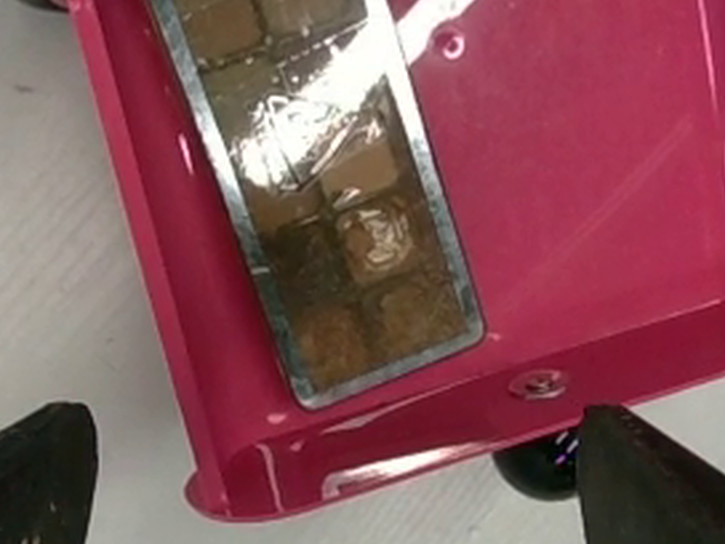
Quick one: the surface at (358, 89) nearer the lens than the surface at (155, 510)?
yes
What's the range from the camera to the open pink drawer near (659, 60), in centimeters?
26.9
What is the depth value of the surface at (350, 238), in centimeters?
24.8
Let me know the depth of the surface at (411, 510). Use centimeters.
31.5
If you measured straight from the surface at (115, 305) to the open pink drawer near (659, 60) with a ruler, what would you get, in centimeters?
16.3
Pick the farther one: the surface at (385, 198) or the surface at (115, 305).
surface at (115, 305)
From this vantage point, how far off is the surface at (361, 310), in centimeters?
25.1
